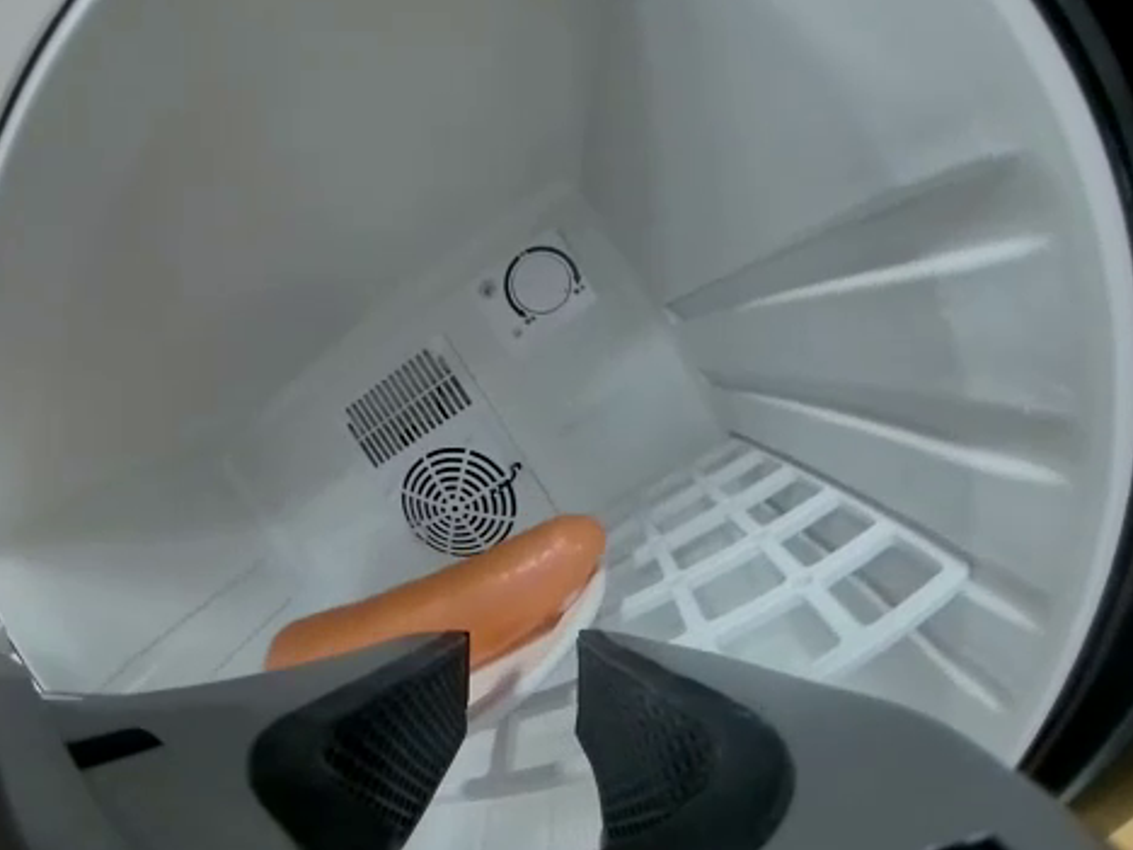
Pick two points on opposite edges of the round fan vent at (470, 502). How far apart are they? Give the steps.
Physical size: about 8.2 cm
Opposite edges: (402, 499), (516, 505)
Size in the image = sqrt((516 - 402)^2 + (505 - 499)^2) = 114 px
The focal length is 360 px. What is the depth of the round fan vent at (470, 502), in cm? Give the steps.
Depth = focal length * physical size / size in the image = 360 * 8.2 / 114 = 25.9 cm
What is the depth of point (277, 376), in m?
0.22
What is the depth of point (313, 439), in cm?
25.5
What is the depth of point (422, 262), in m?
0.20
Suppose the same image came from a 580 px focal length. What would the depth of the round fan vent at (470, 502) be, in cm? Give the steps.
Depth = focal length * physical size / size in the image = 580 * 8.2 / 114 = 41.7 cm
